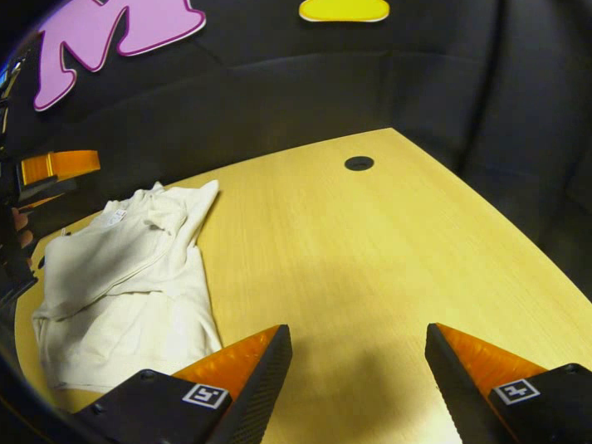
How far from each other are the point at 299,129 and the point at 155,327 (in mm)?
483

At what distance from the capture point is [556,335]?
14.3 cm

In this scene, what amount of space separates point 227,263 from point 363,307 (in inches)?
7.43

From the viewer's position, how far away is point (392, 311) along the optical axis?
0.24m

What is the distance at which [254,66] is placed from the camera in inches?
15.36

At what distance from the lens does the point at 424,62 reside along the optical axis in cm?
41.7

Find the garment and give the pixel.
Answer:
(124, 283)

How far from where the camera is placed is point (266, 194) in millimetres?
451

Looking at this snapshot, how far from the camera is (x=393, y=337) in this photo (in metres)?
0.22

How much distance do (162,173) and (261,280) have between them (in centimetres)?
40.4

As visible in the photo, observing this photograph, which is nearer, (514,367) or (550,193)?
(514,367)

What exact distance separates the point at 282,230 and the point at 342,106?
1.085 feet

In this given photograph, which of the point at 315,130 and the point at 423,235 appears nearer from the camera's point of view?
the point at 423,235

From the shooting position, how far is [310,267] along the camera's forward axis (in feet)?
1.01

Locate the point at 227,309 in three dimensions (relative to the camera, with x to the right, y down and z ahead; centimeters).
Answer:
(-8.3, 11.2, 28.8)

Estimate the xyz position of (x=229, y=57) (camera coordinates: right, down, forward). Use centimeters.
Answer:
(-13.2, -30.9, 36.3)

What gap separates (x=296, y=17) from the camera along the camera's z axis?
0.32 metres

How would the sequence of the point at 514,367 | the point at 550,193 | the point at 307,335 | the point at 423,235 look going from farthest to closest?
the point at 550,193
the point at 423,235
the point at 307,335
the point at 514,367
